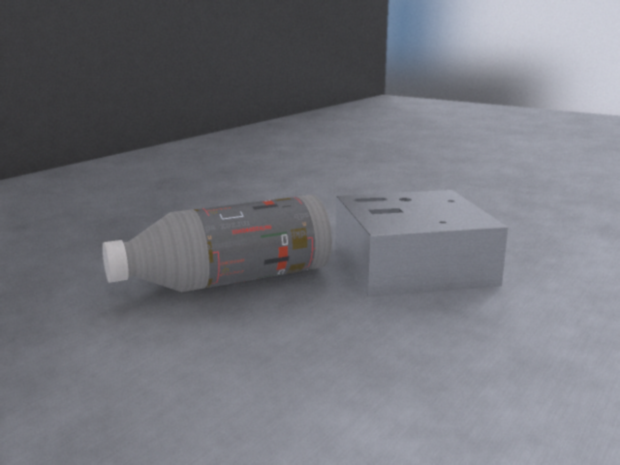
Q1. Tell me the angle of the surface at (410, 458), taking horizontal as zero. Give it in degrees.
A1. About 0 degrees.

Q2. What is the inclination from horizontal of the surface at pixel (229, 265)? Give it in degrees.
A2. About 79 degrees.

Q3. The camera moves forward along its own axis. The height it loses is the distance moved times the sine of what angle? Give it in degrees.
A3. About 19 degrees.

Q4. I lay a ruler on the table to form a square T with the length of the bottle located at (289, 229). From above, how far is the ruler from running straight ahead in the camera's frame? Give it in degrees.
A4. About 25 degrees.

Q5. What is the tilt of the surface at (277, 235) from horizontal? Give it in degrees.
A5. About 68 degrees.

